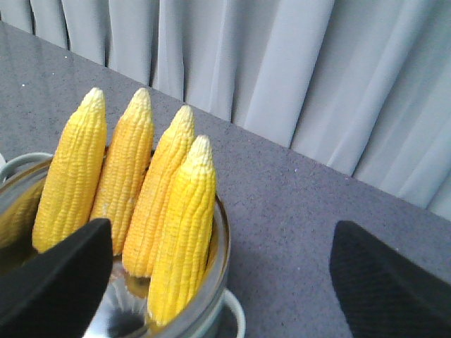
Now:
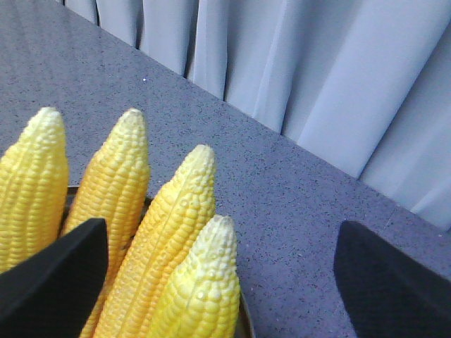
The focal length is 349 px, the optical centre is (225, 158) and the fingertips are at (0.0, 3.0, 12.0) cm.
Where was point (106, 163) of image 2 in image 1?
[130, 120]
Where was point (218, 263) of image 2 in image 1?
[203, 157]
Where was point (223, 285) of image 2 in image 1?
[207, 168]
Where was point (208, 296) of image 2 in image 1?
[200, 173]
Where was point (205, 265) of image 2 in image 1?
[197, 158]
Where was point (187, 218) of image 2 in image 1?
[182, 146]
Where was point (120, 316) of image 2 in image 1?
[148, 208]
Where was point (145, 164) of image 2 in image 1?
[152, 121]
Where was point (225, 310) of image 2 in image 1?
[209, 180]
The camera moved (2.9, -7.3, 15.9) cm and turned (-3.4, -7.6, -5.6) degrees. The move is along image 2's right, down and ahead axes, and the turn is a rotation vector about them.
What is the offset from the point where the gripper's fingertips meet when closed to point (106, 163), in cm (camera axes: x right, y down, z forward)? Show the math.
In image 1: (130, 120)
Lens distortion: small
Without the rotation = (130, 120) rotated by (3.4, 7.6, 5.6) degrees = (183, 93)
Parallax in x = 183 - 106 = 77 px
Pixels from centre = 183 - 225 = -42 px
Depth = (focal length · move right - pixels from centre · move ahead) / parallax = (349 · 2.9 - (-42) · 15.9) / 77 = (1012.1 - (-667.8)) / 77 = 1679.9 / 77 = 21.8 cm
Right of the camera = (x - centre x) · depth / focal length = (106 - 225) · 21.8 / 349 = -7.4 cm
Down from the camera = (y - centre y) · depth / focal length = (163 - 158) · 21.8 / 349 = 0.3 cm
Offset = (right, down, depth) - fingertips = (-7.4, 0.3, 21.8) - (0.0, 3.0, 12.0) = (-7.4, -2.7, 9.8) cm
Would closing now pinch that exact spot? no
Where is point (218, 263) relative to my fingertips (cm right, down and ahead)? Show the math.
In image 1: (203, 157)
Lens distortion: small
Without the rotation = (203, 157) rotated by (3.4, 7.6, 5.6) degrees = (251, 136)
Parallax in y = 136 - 263 = -127 px
Pixels from centre = 136 - 158 = -22 px
Depth = (focal length · move down - pixels from centre · move ahead) / parallax = (349 · (-7.3) - (-22) · 15.9) / (-127) = (-2547.7 - (-349.8)) / (-127) = -2197.9 / (-127) = 17.3 cm
Right of the camera = (x - centre x) · depth / focal length = (218 - 225) · 17.3 / 349 = -0.3 cm
Down from the camera = (y - centre y) · depth / focal length = (263 - 158) · 17.3 / 349 = 5.2 cm
Offset = (right, down, depth) - fingertips = (-0.3, 5.2, 17.3) - (0.0, 3.0, 12.0) = (-0.3, 2.2, 5.3) cm
Would closing now pinch that exact spot? no
